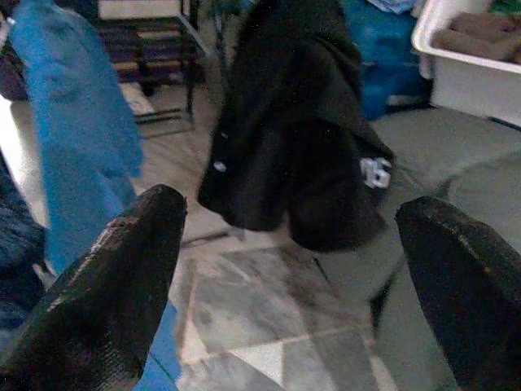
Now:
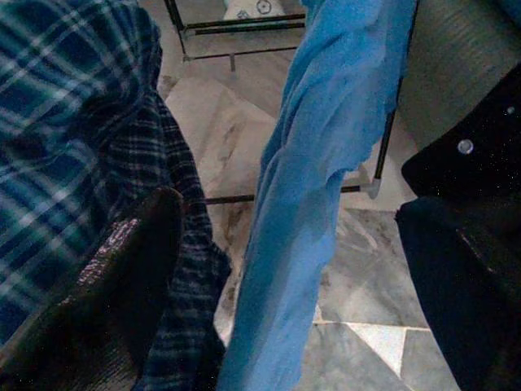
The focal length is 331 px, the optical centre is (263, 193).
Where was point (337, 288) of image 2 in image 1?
[219, 323]
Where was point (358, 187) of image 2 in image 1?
[227, 233]
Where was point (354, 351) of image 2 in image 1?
[240, 375]
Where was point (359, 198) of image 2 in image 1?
[230, 242]
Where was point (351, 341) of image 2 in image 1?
[236, 367]
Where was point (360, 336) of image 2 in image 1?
[244, 360]
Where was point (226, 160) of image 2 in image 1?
hidden
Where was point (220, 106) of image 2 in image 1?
hidden
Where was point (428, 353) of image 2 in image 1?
[302, 358]
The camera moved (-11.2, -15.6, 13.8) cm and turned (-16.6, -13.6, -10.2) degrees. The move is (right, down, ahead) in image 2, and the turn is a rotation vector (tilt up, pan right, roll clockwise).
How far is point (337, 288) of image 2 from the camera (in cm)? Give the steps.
In image 1: (219, 323)
Lens distortion: small
Corrected for the turn = (219, 323) rotated by (16.6, 13.6, 10.2) degrees = (286, 218)
Parallax in y = 218 − 288 = -70 px
Pixels from centre = 218 − 193 = 25 px
Depth = (focal length × move down − pixels from centre × move ahead) ÷ parallax = (331 × (-15.6) − 25 × 13.8) ÷ (-70) = (-5163.6 − 345) ÷ (-70) = -5508.6 ÷ (-70) = 78.7 cm
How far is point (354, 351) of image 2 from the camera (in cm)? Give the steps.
In image 1: (240, 375)
Lens distortion: small
Corrected for the turn = (240, 375) rotated by (16.6, 13.6, 10.2) degrees = (297, 266)
Parallax in y = 266 − 351 = -85 px
Pixels from centre = 266 − 193 = 73 px
Depth = (focal length × move down − pixels from centre × move ahead) ÷ parallax = (331 × (-15.6) − 73 × 13.8) ÷ (-85) = (-5163.6 − 1007.4) ÷ (-85) = -6171 ÷ (-85) = 72.6 cm
